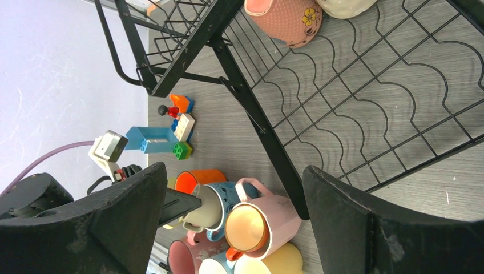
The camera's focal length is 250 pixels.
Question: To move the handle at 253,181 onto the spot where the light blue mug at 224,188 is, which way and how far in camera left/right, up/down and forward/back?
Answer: 4.8 cm to the left, 1.3 cm down and 1.1 cm forward

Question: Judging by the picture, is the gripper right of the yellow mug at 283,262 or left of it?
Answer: Left

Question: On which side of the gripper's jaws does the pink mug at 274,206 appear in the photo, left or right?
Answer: Right

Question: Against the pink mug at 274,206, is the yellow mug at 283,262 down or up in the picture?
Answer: Down

